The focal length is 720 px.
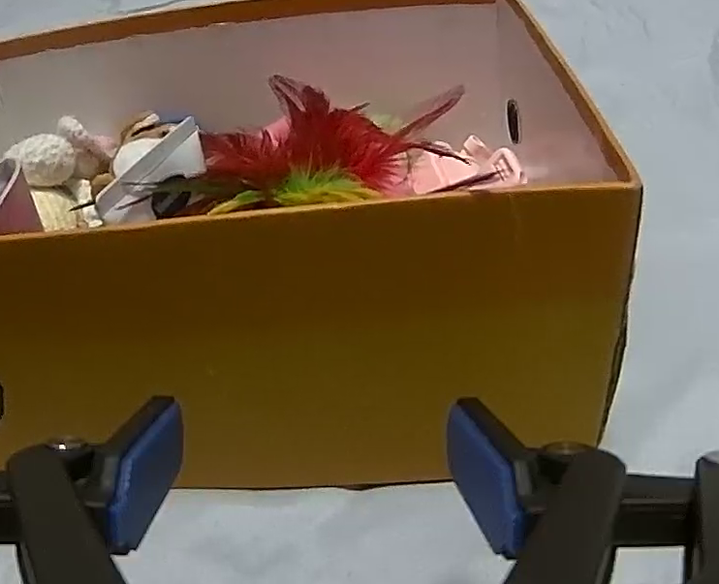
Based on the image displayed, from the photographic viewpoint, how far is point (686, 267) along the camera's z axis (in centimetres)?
34.3

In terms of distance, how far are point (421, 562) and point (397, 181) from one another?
0.146m

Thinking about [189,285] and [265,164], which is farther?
[265,164]

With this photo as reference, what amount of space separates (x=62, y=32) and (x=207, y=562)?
0.959ft

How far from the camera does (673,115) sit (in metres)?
0.477

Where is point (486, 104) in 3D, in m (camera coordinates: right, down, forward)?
(0.069, -0.100, 0.377)

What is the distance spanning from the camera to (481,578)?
0.738 ft

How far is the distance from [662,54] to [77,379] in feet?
1.823

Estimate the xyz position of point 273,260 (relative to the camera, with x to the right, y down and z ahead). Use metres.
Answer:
(-0.023, -0.008, 0.191)

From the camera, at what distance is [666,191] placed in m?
0.401

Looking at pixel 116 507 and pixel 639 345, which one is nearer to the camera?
pixel 116 507

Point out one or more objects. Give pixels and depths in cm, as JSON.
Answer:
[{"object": "orange cardboard box", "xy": [234, 324], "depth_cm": 20.4}, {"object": "white crocheted toy", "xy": [49, 160], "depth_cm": 31.9}, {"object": "red feather toy", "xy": [321, 150], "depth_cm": 29.4}]

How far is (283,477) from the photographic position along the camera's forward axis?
25.1 centimetres

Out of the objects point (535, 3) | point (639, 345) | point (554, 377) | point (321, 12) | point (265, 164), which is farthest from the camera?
point (535, 3)

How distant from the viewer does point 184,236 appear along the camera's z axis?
187mm

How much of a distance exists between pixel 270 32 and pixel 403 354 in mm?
223

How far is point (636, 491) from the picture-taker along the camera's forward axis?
8.7cm

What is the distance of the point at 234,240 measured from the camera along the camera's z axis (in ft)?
0.616
